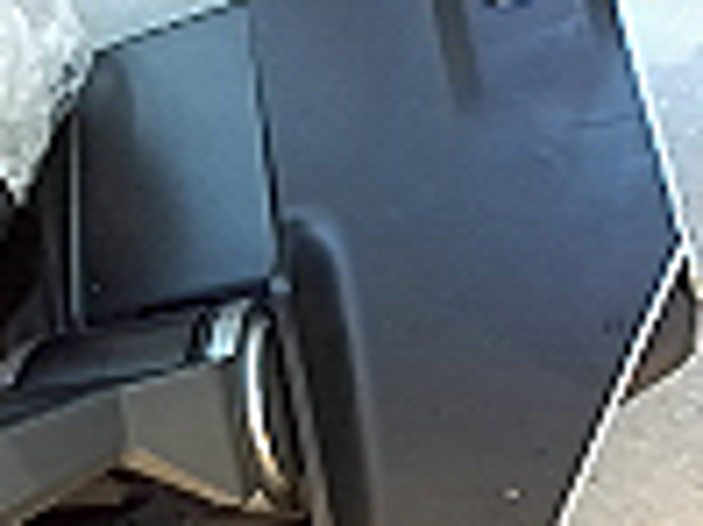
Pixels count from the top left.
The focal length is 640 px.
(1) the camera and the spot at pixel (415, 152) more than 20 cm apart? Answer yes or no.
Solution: yes
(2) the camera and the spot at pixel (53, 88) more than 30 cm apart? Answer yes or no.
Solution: yes
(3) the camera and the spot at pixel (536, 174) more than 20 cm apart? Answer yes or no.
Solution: yes
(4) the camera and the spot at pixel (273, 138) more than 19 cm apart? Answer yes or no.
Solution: yes
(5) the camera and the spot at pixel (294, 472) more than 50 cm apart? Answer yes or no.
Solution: no
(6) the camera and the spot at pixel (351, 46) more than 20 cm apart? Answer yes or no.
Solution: yes
